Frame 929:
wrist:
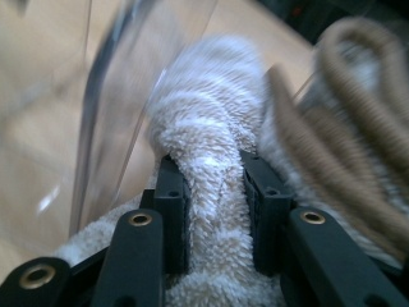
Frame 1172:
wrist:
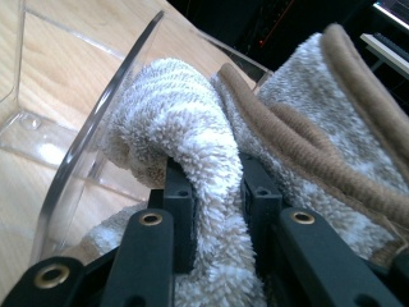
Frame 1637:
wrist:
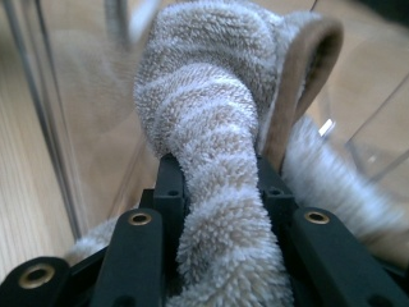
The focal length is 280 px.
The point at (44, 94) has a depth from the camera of 19.6 centimetres.
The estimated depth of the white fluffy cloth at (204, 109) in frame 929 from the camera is 9.1 centimetres.
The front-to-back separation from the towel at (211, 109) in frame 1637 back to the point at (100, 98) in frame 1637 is 11.6 centimetres.
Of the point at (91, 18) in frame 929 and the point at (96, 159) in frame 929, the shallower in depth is the point at (96, 159) in frame 929.
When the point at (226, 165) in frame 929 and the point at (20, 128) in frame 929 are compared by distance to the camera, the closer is the point at (226, 165) in frame 929.
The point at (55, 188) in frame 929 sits 15.2 centimetres from the camera.
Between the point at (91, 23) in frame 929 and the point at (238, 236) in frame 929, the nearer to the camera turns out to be the point at (238, 236) in frame 929.
